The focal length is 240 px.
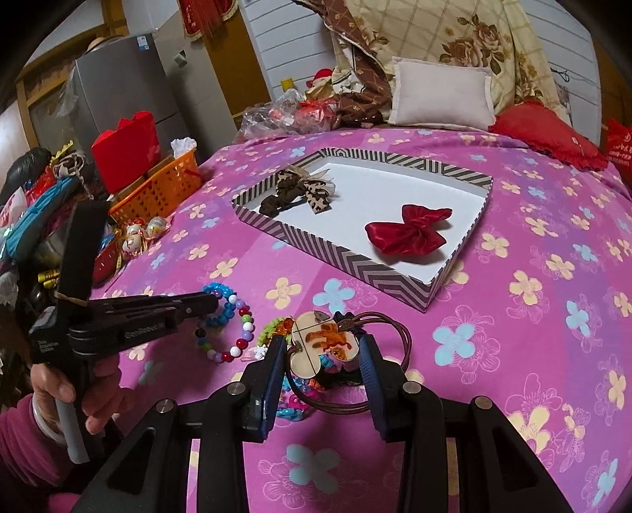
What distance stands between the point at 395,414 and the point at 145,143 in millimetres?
740

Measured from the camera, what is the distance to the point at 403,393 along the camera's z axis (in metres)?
0.07

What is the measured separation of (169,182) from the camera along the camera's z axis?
52.7 centimetres

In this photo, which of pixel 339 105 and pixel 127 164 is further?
pixel 339 105

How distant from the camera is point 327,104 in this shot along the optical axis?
2.663 feet

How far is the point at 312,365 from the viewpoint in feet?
0.37

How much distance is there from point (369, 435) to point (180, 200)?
2.277 feet

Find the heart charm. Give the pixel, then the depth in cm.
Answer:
[320, 341], 11.9 cm

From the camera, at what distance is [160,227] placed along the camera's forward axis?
0.44m

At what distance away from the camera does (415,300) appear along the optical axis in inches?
7.27

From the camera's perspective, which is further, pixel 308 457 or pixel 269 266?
pixel 269 266

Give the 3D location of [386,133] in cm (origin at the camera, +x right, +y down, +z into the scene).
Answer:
(18.0, -38.6, 53.6)

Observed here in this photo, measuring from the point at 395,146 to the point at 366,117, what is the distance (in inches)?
18.79

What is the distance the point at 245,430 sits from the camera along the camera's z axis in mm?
64

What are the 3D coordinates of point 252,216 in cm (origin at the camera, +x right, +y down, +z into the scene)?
(-9.1, -9.0, 32.2)

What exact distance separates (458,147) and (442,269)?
421mm

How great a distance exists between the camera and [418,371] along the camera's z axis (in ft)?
0.52

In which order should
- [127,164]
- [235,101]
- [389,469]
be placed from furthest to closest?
[235,101] > [127,164] > [389,469]
